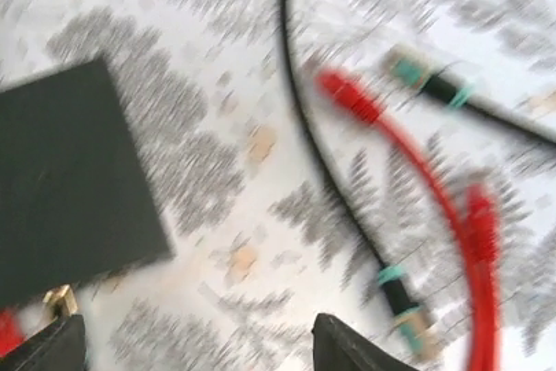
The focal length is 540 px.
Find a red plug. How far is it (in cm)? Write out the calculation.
Location: (348, 94)
Opposite edges: (325, 70), (375, 121)
Span in the image = √((375 − 325)² + (121 − 70)²) = 71 px
Real span ≈ 3.4 cm
Depth = focal length × real span ÷ span in the image = 540 × 3.4 ÷ 71 = 25.9 cm
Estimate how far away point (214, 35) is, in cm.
27.8
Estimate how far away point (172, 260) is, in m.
0.264
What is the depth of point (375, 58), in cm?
27.4
